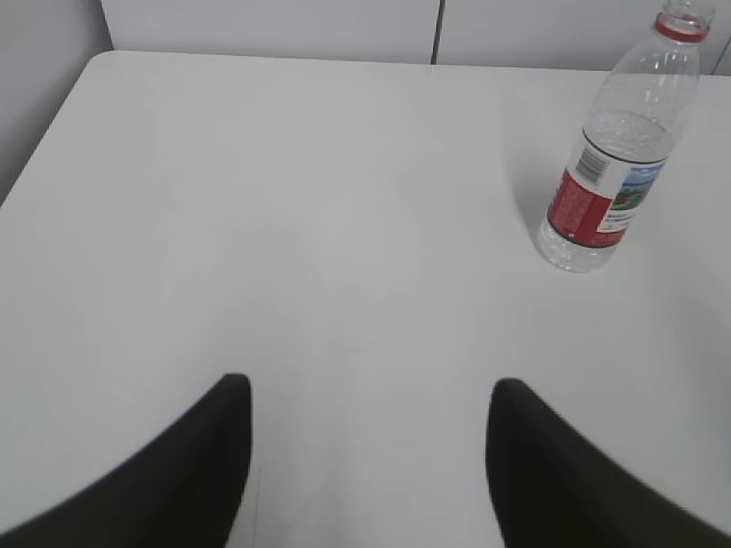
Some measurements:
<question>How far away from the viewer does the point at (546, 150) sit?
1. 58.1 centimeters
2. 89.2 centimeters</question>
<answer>1.</answer>
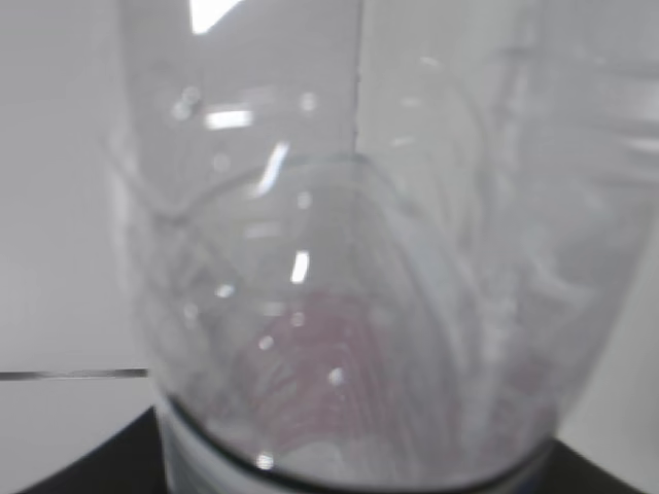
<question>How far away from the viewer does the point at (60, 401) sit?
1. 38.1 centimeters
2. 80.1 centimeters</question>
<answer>1.</answer>
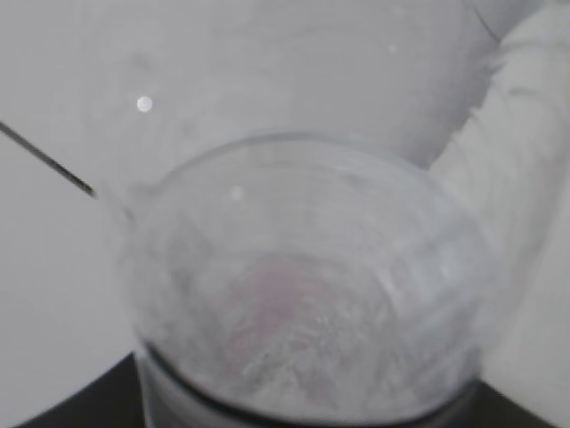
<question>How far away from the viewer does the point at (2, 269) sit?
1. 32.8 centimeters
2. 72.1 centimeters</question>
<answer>1.</answer>
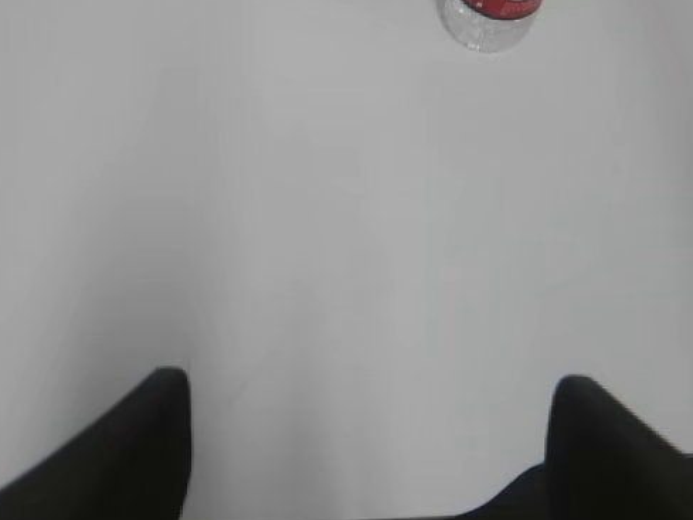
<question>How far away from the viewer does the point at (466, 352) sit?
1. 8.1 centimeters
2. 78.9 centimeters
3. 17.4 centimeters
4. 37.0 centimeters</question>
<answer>4.</answer>
